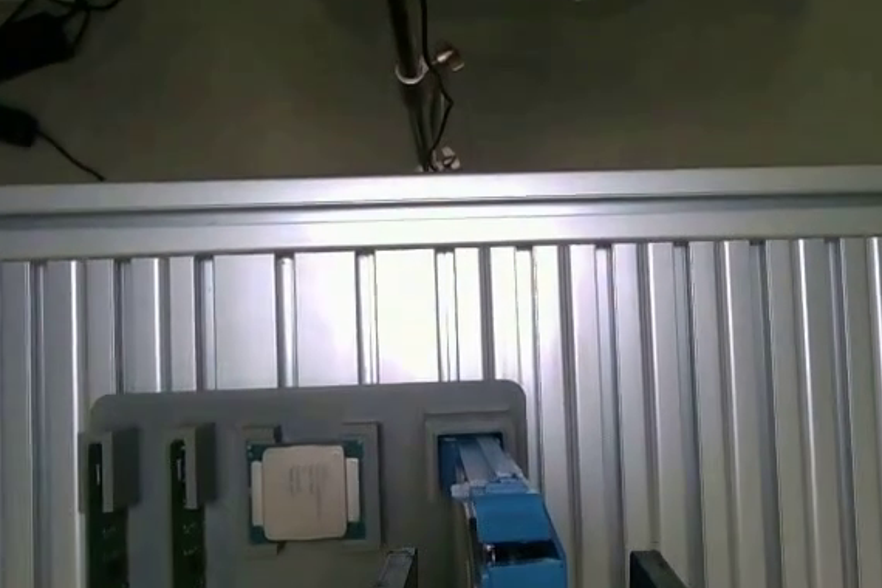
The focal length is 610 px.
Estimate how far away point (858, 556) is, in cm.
30.3
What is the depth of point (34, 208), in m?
0.29
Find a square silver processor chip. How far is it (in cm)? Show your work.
Pixel: (296, 482)
Edges: (250, 494), (345, 491)
Size in pixels = √((345 - 250)² + (494 - 491)²) = 95 px
Physical size ≈ 4.2 cm
Distance = focal length × physical size / size in pixels = 610 × 4.2 / 95 = 27.0 cm
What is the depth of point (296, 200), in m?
0.30
